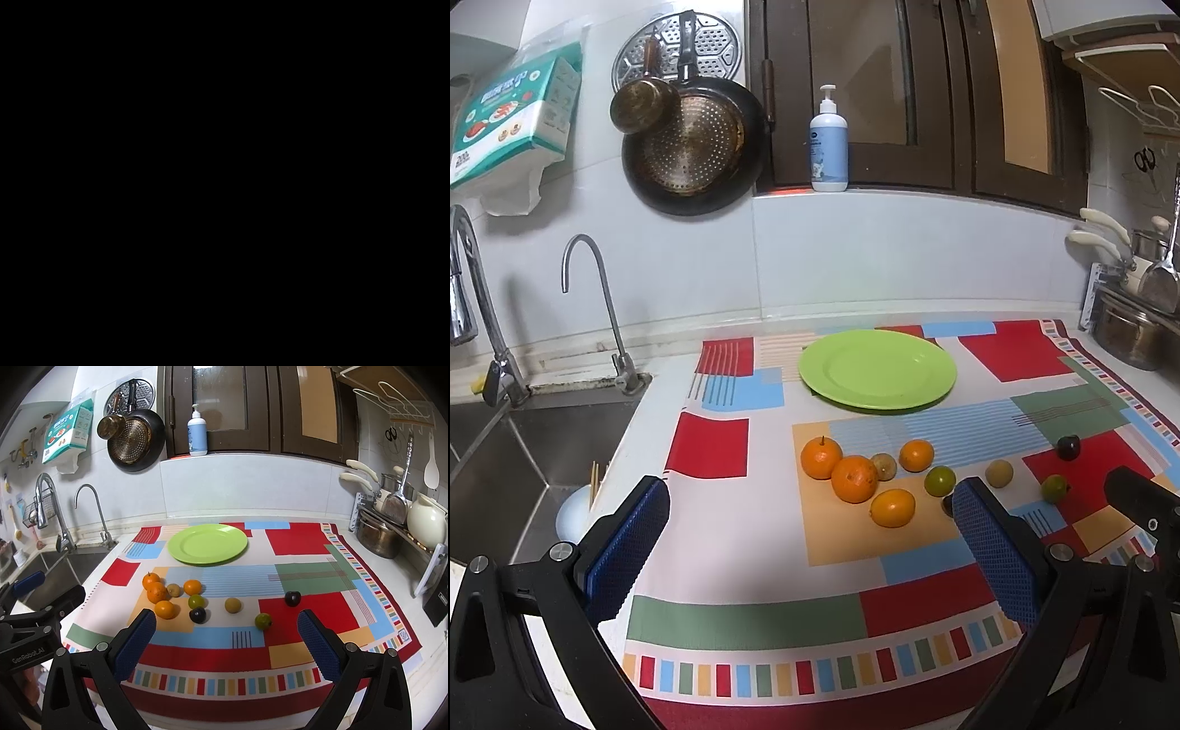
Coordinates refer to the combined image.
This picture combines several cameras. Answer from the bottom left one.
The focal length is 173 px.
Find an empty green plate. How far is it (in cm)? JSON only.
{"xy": [208, 543], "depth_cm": 48.8}
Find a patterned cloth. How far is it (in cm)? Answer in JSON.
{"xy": [302, 542], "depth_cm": 49.2}
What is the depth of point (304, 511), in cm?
56.3
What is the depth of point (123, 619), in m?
0.269
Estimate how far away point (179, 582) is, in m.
0.360
